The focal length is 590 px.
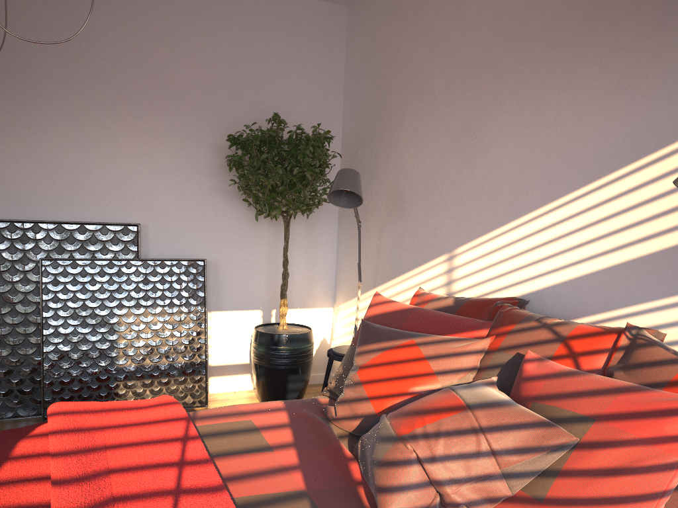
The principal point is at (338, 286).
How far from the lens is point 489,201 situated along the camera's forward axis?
2982mm

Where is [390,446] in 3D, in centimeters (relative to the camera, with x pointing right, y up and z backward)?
(15, -48, -177)

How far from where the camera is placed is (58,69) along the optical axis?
3.65 meters

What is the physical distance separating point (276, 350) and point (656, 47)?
107 inches

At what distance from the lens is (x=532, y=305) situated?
8.92 ft

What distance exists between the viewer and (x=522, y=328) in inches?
92.5

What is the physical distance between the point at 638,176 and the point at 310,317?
2842 millimetres

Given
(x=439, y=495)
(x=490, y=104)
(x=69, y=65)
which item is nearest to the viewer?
(x=439, y=495)

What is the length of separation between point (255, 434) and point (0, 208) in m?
2.52

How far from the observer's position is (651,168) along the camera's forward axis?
2165mm

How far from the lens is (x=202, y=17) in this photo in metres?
3.98

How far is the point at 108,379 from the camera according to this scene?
3.78 meters

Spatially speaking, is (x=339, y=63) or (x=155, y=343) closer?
(x=155, y=343)

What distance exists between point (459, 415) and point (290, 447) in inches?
26.0

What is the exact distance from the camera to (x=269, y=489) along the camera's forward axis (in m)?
1.77

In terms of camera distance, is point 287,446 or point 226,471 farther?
point 287,446

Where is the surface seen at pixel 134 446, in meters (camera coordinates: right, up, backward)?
(-0.67, -0.52, -1.92)

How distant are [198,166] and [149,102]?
51 centimetres

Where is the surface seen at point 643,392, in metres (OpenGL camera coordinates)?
(0.84, -0.30, -1.63)

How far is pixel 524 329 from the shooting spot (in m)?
2.33

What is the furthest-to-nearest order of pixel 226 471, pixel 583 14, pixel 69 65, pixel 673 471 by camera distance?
1. pixel 69 65
2. pixel 583 14
3. pixel 226 471
4. pixel 673 471

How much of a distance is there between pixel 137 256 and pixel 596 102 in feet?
9.50

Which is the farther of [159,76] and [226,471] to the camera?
[159,76]
